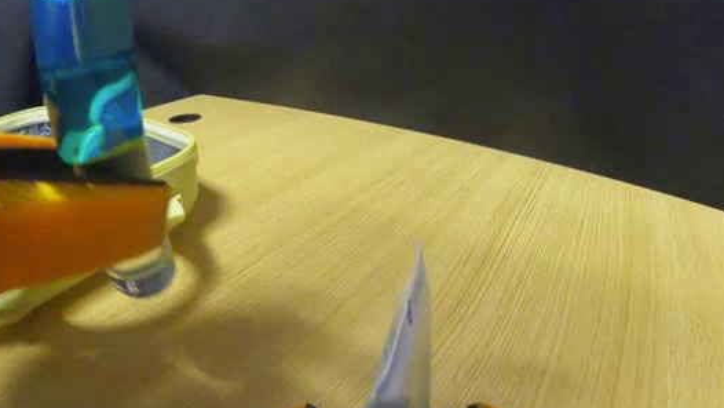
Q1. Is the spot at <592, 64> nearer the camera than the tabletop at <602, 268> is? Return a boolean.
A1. false

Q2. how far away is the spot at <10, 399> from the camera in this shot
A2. 183 millimetres

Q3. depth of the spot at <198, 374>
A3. 223 millimetres

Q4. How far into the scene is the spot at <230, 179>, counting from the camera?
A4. 467 millimetres

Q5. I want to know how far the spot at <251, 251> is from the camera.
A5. 340 millimetres

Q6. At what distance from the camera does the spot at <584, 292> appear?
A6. 293 millimetres

